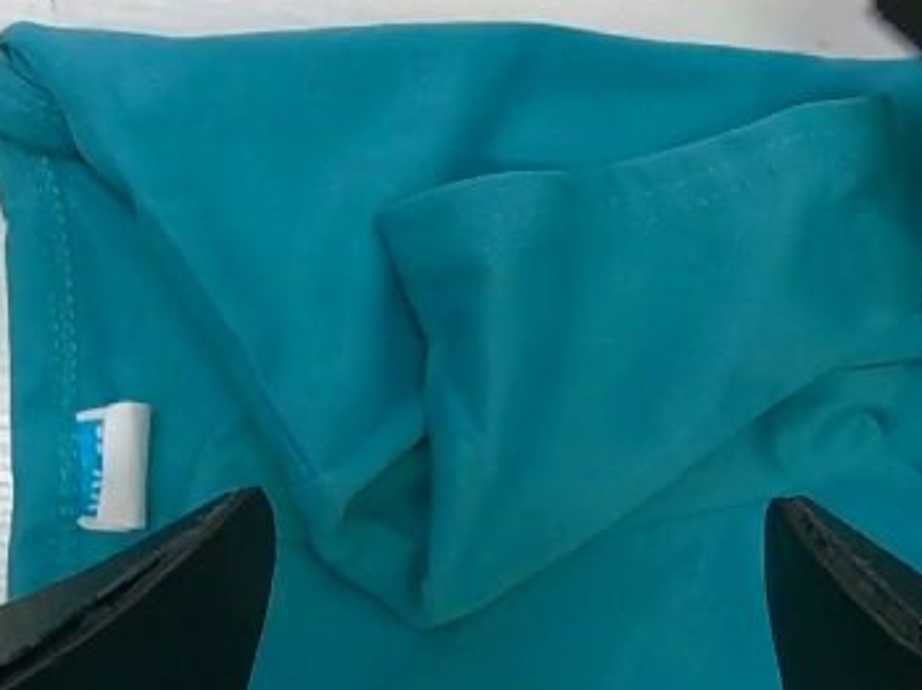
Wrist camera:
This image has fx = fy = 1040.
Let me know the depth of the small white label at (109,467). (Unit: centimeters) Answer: Approximately 21.4 cm.
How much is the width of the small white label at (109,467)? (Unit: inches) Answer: Approximately 0.5 in.
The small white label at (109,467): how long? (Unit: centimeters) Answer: Approximately 2.7 cm.
